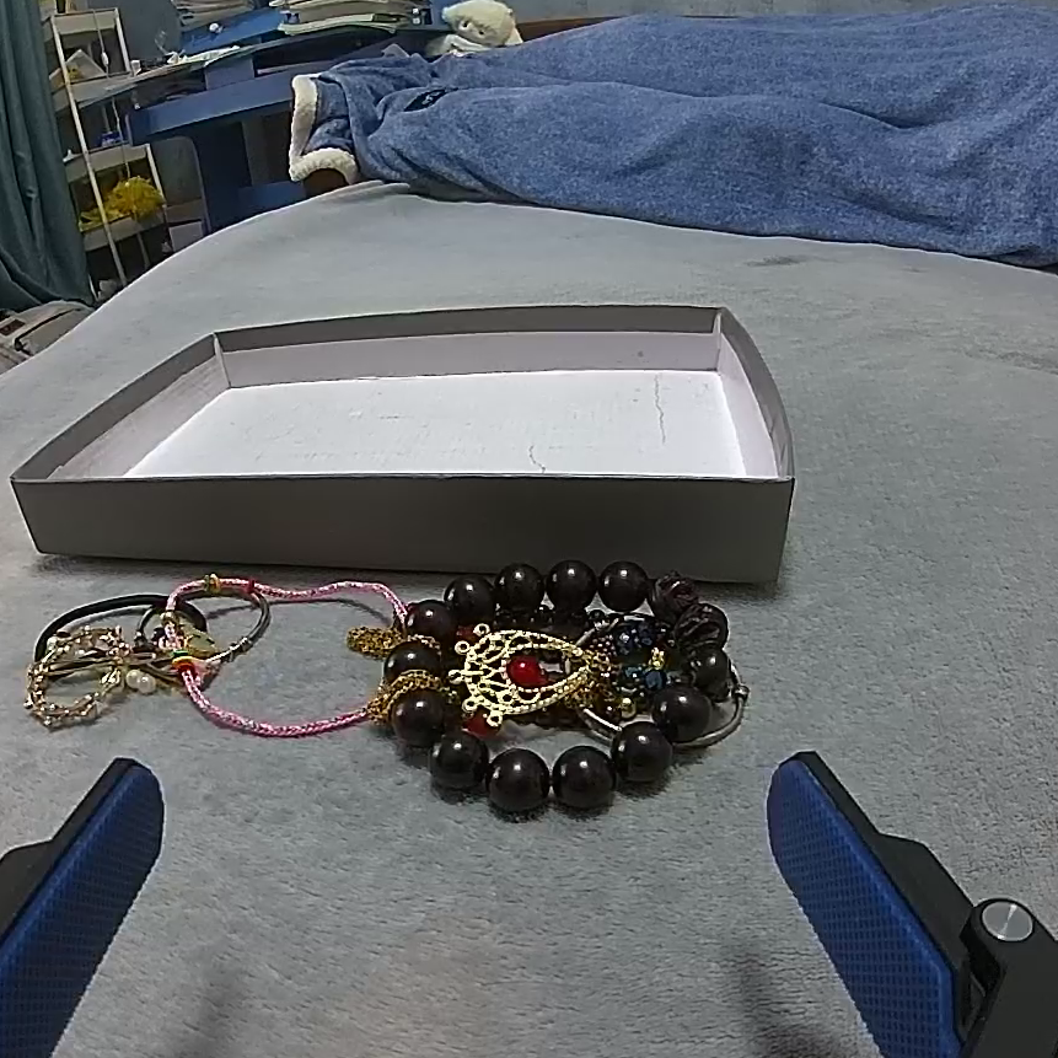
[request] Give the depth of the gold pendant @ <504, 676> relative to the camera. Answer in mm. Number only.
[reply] 188
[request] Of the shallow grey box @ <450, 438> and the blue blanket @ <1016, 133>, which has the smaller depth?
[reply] shallow grey box
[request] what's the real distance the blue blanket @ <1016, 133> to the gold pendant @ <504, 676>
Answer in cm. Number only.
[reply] 98
